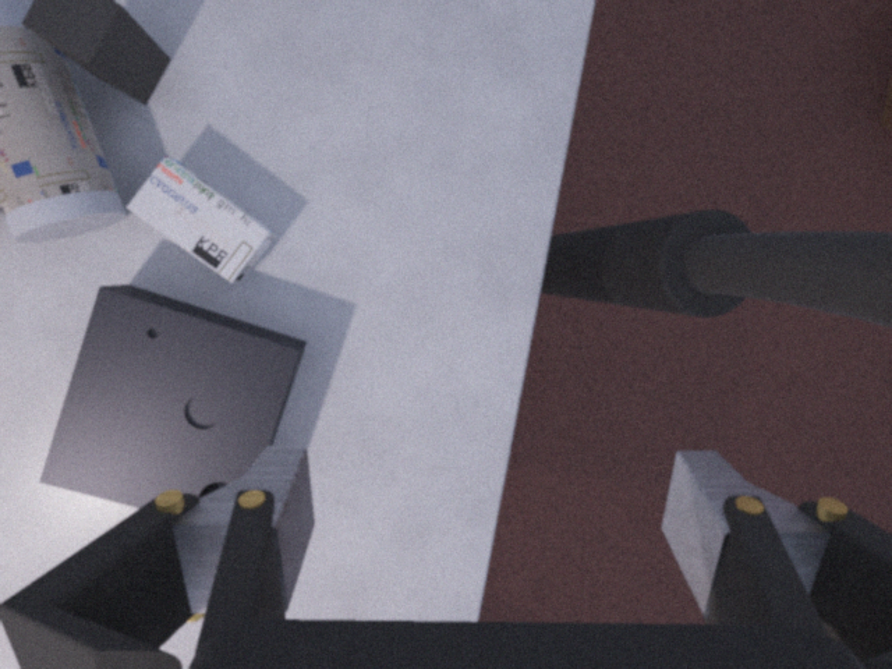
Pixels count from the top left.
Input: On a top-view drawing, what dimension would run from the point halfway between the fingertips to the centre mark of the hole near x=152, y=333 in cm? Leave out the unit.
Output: 17.1
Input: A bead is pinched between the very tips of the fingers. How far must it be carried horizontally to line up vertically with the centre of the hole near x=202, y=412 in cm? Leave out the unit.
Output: 15.0
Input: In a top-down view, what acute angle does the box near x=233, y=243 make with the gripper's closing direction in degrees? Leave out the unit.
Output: 37
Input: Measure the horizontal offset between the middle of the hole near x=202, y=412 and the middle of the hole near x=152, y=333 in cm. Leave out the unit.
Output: 6.4
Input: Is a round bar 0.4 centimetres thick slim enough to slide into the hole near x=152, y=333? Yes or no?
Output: yes
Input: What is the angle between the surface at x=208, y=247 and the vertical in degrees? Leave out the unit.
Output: 90
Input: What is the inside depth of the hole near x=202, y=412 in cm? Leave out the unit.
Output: 0.4
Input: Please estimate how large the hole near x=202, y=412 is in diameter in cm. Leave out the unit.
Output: 2.5
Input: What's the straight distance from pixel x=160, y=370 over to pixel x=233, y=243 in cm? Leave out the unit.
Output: 10.2
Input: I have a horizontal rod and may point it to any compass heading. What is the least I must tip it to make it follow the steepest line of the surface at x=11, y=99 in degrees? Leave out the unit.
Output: 14
